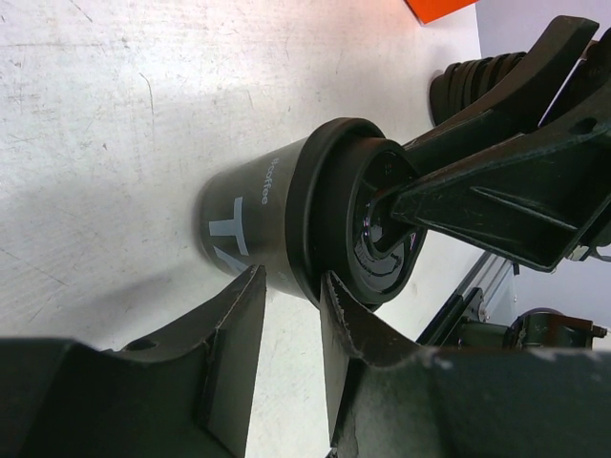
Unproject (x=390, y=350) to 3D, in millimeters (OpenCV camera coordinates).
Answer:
(17, 23, 72)

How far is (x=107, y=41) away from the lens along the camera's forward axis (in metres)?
0.18

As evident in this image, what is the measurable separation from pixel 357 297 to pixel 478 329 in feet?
1.26

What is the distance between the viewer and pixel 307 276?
0.14m

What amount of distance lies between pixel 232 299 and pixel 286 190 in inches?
2.18

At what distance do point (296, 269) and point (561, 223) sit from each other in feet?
0.39

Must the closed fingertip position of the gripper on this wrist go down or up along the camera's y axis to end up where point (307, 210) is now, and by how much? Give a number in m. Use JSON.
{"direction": "up", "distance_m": 0.026}

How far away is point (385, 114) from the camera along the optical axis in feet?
1.20

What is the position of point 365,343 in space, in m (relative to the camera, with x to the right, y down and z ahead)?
(0.013, 0.023, 0.077)

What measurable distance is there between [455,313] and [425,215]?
0.37 m

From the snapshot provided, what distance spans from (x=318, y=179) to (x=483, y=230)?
0.09 m

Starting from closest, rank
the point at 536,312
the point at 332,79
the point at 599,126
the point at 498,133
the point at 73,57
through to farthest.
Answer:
the point at 599,126
the point at 73,57
the point at 498,133
the point at 332,79
the point at 536,312

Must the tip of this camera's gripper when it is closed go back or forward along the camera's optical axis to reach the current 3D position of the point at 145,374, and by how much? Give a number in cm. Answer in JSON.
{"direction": "back", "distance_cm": 10.6}

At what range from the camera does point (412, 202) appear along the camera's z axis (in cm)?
16.7

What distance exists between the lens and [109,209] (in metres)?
0.18

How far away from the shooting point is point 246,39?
0.24 meters

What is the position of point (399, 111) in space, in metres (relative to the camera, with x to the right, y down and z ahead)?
(0.099, -0.126, 0.386)

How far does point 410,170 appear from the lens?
0.17m

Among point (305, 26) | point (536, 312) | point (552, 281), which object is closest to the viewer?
point (305, 26)

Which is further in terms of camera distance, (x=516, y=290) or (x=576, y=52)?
(x=516, y=290)

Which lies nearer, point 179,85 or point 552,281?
point 179,85

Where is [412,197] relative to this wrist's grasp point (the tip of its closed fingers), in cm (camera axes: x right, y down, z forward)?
(5.3, -3.3, 1.7)

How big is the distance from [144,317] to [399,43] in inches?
14.10

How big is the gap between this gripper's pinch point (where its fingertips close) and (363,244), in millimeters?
32

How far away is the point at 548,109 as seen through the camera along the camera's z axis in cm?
18.9

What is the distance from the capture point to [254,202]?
162mm

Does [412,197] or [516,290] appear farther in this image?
[516,290]
